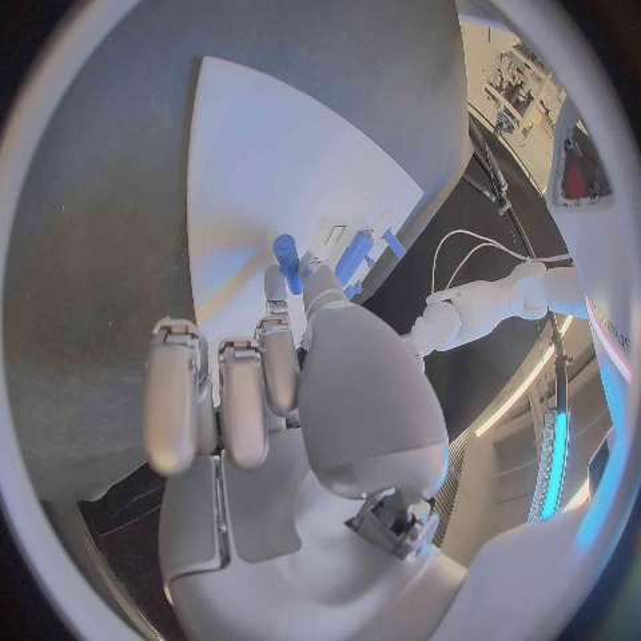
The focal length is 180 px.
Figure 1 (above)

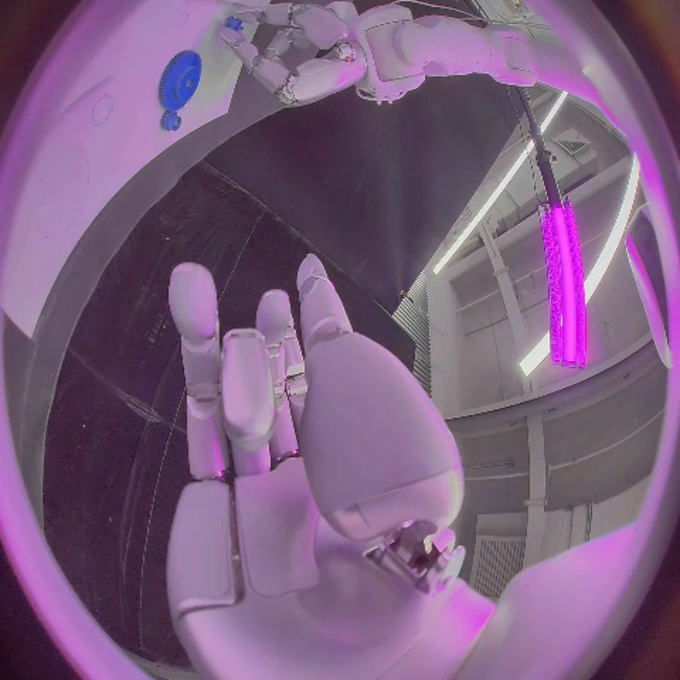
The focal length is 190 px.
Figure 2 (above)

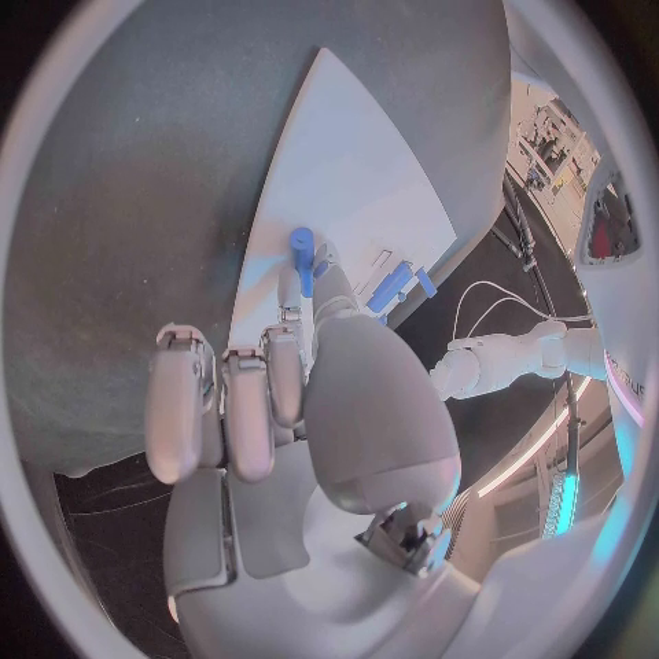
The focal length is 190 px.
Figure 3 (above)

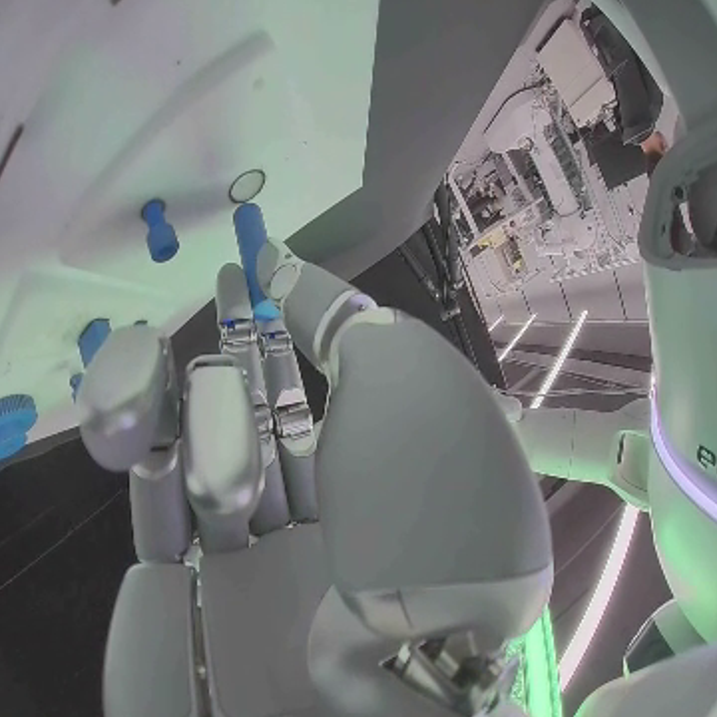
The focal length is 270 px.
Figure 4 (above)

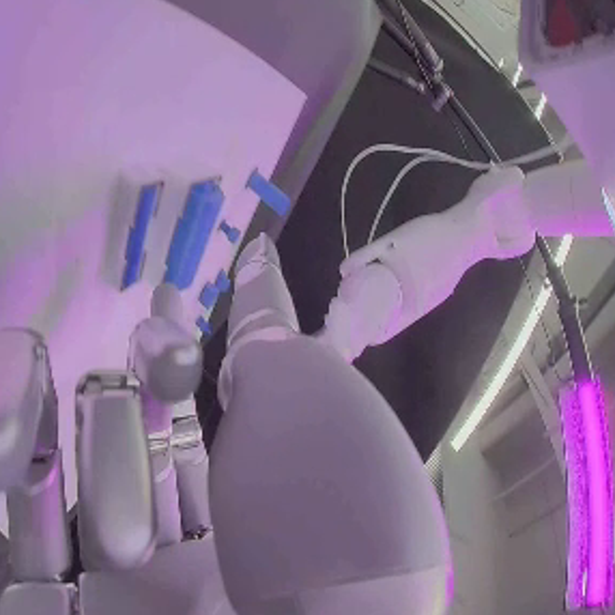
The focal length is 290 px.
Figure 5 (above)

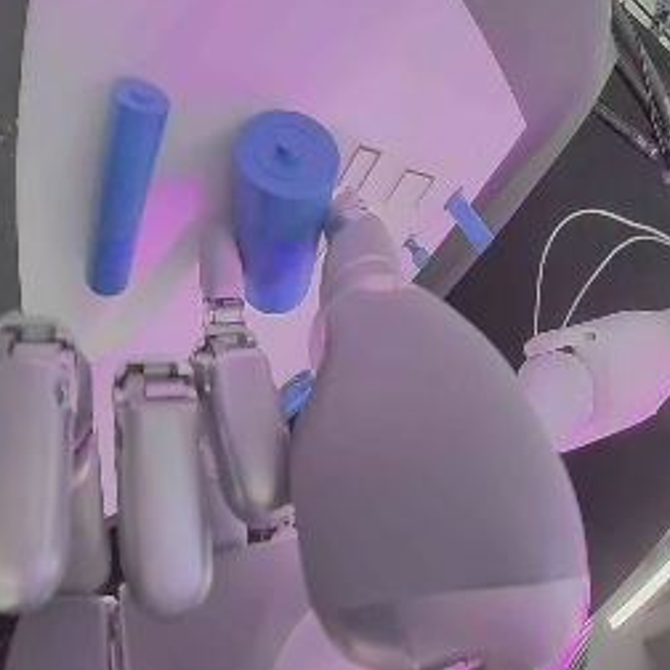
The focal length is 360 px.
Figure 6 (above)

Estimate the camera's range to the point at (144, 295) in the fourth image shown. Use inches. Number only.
5.3

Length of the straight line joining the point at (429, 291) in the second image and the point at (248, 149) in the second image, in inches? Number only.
81.0

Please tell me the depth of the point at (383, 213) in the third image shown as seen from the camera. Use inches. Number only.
5.2

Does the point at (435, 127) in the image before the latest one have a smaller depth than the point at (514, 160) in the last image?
No

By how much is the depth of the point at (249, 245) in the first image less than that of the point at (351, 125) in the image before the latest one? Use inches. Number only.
24.1

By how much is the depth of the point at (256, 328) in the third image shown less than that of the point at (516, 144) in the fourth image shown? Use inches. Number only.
68.2

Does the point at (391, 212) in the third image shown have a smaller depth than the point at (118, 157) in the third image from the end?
No

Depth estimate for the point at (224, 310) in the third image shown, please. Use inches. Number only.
5.0

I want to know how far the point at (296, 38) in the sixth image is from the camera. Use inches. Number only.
3.6

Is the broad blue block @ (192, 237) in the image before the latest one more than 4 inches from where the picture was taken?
Yes

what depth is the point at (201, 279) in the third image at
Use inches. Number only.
3.7

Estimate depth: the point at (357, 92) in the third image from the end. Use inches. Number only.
4.7

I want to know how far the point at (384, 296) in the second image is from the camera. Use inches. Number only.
46.1

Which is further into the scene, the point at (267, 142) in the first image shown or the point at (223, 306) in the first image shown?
point at (223, 306) in the first image shown

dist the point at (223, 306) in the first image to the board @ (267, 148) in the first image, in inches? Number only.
4.0

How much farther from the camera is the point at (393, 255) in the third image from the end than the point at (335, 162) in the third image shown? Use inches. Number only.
23.5

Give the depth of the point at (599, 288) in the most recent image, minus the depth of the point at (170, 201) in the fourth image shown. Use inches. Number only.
21.6

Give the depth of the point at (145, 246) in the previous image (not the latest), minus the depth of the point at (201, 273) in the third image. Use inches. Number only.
1.8

